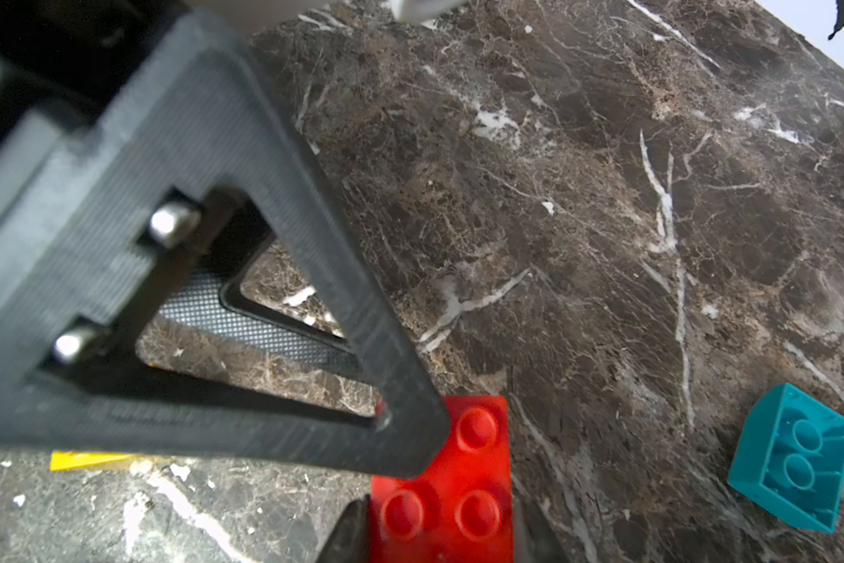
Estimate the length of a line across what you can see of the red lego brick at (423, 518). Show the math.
Actual size ~ 3.0 cm
Endpoints: (369, 518), (511, 518)
Size in pixels = 511 - 369 = 142 px
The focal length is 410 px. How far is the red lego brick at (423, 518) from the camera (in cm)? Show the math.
Distance = focal length * actual size / size in pixels = 410 * 3.0 / 142 = 8.7 cm
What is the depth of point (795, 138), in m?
0.268
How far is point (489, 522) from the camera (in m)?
0.085
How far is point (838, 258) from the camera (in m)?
0.238
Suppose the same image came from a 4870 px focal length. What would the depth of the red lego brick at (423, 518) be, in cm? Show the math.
Distance = focal length * actual size / size in pixels = 4870 * 3.0 / 142 = 102.9 cm
